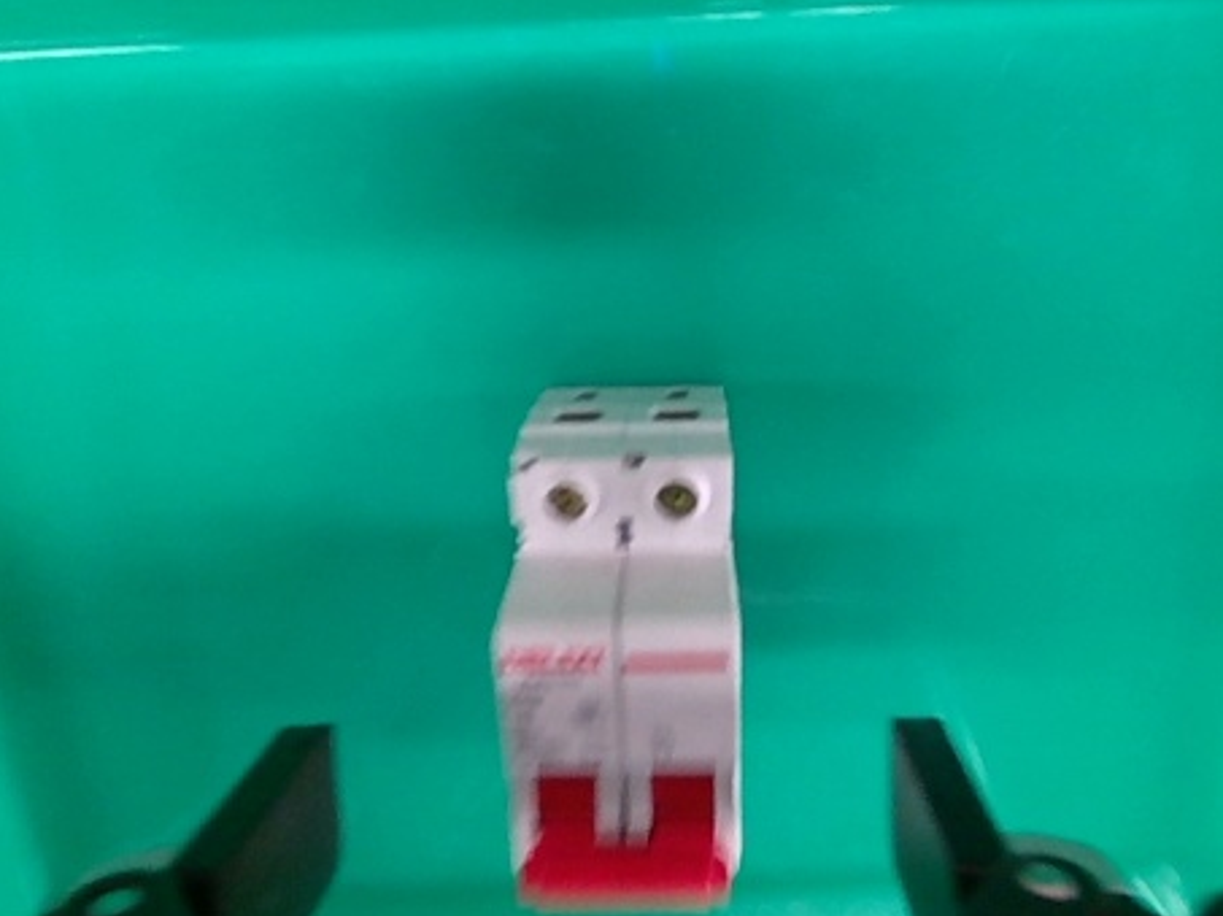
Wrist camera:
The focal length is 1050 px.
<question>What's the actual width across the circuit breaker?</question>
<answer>0.036 m</answer>
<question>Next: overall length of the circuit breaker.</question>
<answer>0.090 m</answer>
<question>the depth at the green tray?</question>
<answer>0.203 m</answer>
